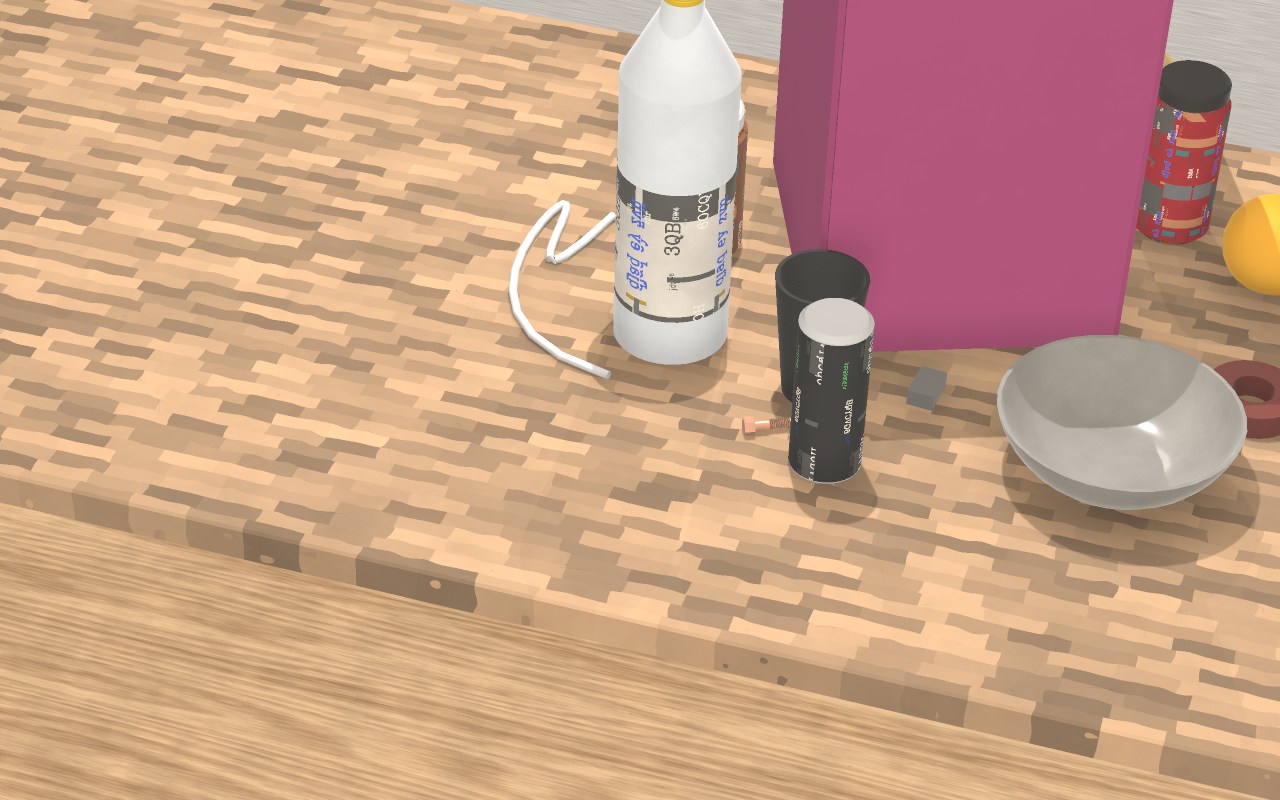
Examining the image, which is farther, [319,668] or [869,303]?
[319,668]

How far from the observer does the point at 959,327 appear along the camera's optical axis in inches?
83.71

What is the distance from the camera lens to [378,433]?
204.4cm

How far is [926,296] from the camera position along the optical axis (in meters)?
2.10

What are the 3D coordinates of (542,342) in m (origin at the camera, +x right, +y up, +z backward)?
(-0.074, 0.044, -2.124)

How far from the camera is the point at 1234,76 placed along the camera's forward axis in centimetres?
264.7

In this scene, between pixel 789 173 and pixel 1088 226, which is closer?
pixel 1088 226

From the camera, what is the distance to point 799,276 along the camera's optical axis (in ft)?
6.77

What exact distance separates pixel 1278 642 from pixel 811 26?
22.40 inches

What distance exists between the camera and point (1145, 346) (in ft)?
6.78

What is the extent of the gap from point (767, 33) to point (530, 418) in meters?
0.83

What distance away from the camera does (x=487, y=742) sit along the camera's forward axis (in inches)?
120.51

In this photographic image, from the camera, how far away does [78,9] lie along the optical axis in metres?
2.50

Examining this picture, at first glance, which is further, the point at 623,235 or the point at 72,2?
the point at 72,2

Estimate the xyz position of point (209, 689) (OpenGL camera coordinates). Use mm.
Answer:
(-480, -323, -3114)

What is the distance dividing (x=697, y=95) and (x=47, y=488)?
541 millimetres

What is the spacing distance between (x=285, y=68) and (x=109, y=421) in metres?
0.49

